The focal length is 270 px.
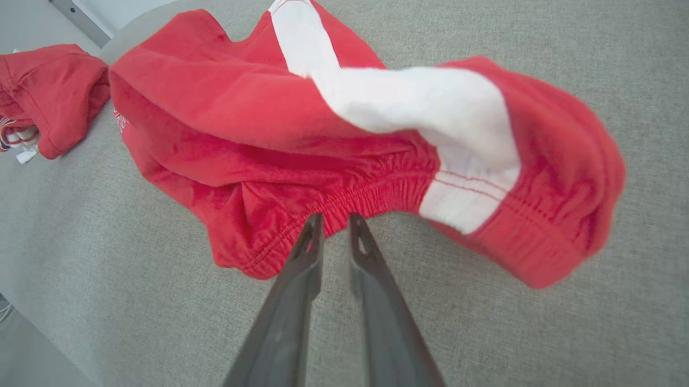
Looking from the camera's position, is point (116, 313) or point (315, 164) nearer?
point (315, 164)

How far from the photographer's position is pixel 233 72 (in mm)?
124

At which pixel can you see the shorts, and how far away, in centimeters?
(243, 124), 10.4 centimeters

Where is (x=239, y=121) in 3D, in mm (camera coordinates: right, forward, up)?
(-41, 104, 28)

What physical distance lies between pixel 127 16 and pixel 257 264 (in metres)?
0.950

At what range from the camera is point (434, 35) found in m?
0.189

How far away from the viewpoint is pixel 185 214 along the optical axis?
0.183 metres

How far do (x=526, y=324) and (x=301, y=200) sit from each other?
0.391 ft

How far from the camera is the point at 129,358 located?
167mm

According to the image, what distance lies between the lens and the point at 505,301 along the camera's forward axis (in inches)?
4.53

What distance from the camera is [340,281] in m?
0.137

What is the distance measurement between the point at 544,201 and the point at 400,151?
5.6cm

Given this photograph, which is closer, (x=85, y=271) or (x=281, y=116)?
(x=281, y=116)

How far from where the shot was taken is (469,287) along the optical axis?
121 mm

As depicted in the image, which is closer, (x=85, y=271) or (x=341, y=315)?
(x=341, y=315)

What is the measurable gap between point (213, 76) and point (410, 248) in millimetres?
129

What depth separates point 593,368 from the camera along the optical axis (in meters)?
0.099

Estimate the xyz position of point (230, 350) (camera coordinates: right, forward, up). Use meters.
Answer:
(-0.062, 0.144, -0.088)
